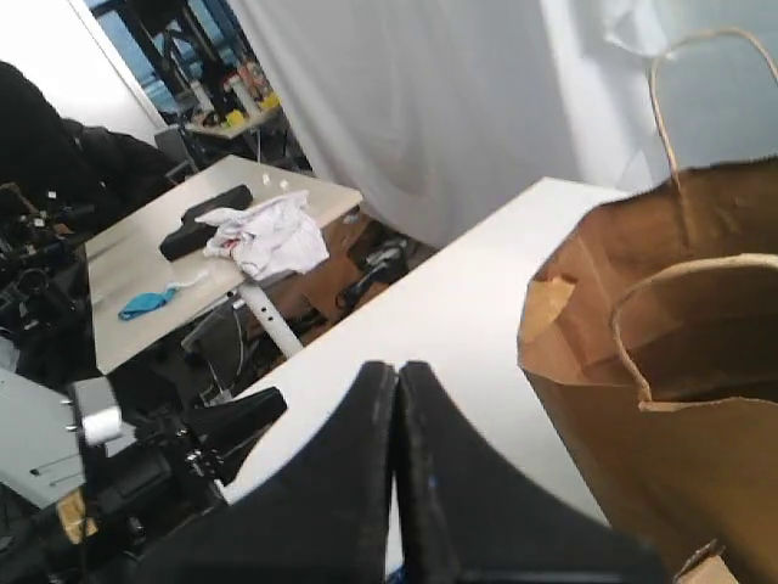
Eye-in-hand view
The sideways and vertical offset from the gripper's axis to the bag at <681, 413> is 118 mm to the right and 66 mm down.
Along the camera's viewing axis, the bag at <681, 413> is 244 mm out.
